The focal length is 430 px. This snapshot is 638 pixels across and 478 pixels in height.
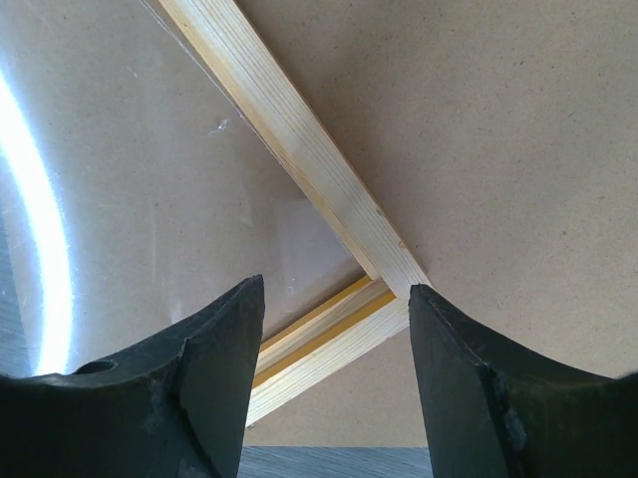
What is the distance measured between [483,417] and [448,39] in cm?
13.8

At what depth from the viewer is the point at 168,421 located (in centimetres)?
7.1

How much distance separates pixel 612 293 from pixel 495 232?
2.85 inches

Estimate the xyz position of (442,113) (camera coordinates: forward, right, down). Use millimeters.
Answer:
(167, 49, -50)

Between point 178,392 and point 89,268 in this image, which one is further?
point 89,268

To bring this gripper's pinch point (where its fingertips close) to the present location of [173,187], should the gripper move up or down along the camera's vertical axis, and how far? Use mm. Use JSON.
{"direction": "up", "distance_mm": 38}

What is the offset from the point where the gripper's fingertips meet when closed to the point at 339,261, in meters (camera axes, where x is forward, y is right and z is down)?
(0.041, 0.004, -0.007)

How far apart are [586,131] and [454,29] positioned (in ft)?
0.23

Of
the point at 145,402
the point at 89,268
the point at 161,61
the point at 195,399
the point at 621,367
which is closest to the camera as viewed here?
the point at 145,402

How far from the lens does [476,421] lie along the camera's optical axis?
0.07m

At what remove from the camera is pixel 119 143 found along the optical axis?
0.548 ft

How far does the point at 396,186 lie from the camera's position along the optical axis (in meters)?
0.18

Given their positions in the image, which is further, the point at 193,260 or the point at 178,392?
the point at 193,260

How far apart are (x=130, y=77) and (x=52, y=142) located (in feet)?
0.13

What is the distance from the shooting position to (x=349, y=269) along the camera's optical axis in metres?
0.19

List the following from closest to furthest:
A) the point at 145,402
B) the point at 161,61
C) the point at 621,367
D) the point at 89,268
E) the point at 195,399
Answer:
1. the point at 145,402
2. the point at 195,399
3. the point at 161,61
4. the point at 89,268
5. the point at 621,367

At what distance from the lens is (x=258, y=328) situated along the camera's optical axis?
14.1cm

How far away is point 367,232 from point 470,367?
0.09 metres

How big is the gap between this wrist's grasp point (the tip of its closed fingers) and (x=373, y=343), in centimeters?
4.3

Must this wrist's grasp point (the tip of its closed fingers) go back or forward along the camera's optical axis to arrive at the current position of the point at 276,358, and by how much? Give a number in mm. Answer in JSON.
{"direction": "forward", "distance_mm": 40}

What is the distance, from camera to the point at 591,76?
0.537 ft

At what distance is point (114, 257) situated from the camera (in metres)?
0.18

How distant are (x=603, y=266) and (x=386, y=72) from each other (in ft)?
0.45

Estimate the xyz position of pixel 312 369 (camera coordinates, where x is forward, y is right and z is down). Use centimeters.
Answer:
(18.3, -0.3, 5.5)

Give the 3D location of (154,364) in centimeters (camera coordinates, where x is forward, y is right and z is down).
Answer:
(7.8, -2.9, 2.2)

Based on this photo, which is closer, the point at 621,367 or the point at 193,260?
the point at 193,260

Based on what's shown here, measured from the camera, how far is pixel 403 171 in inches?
6.91
